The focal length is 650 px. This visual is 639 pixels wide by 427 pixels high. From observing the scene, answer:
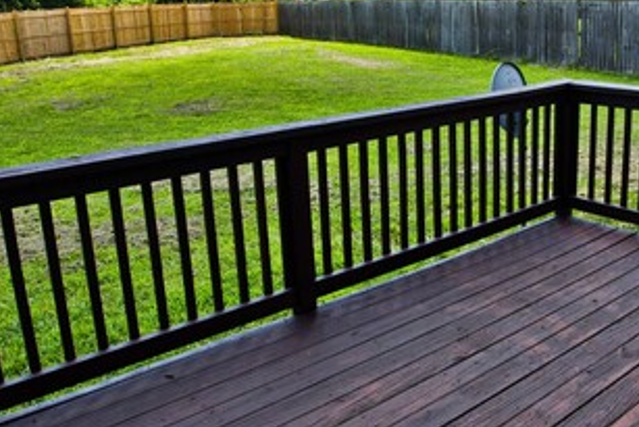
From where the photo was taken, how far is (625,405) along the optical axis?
197 centimetres

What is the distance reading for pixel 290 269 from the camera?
2.77 metres

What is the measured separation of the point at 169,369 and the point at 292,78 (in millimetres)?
9161

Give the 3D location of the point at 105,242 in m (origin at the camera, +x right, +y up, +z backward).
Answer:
(-1.31, -0.17, -4.56)

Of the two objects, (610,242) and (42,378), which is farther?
(610,242)

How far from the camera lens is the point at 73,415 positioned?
233cm

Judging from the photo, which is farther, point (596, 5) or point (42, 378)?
point (596, 5)

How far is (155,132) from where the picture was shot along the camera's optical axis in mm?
7714

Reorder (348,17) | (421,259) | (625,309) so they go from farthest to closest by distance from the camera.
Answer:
(348,17) > (421,259) > (625,309)

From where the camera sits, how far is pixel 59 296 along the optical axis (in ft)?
7.52

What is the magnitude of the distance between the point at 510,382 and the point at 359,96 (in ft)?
23.5

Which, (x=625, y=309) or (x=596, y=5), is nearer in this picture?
(x=625, y=309)

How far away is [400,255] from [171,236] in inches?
77.2

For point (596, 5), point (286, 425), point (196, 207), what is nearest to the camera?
point (286, 425)

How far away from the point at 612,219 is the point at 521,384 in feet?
5.73

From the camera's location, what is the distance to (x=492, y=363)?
230 cm

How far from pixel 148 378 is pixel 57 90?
10.4 meters

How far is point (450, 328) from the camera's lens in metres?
2.59

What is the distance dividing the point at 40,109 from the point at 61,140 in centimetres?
270

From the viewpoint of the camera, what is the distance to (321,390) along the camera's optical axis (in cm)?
228

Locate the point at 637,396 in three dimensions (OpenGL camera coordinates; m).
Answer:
(1.03, -0.60, -2.00)

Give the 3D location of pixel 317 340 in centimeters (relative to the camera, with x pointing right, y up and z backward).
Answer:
(1, -49, -261)

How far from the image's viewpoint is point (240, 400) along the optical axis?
229 centimetres
